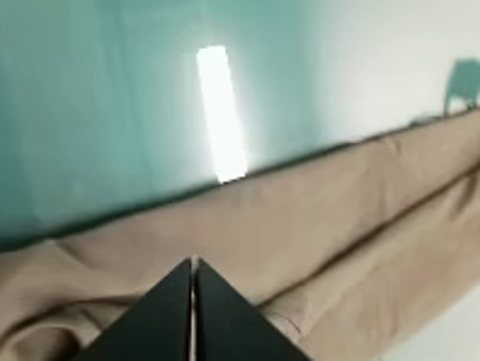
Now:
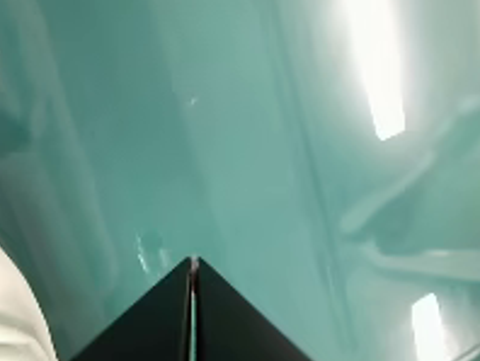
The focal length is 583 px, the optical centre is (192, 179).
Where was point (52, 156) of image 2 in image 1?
out of view
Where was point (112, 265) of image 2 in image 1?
out of view
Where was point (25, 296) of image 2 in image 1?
out of view
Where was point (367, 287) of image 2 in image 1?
out of view
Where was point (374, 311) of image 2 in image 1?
out of view
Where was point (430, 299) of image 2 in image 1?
out of view
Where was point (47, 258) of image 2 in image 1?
out of view
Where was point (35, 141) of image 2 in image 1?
out of view
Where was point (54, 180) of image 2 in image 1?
out of view
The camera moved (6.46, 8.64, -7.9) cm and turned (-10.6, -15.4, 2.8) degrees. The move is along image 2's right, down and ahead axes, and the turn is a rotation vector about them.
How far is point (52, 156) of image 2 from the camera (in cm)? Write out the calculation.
Same point in image 1: out of view, so can't triangulate
Depth by eye ≈ 37.9 cm
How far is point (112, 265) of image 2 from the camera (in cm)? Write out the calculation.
Same point in image 1: out of view, so can't triangulate
Depth by eye ≈ 41.3 cm
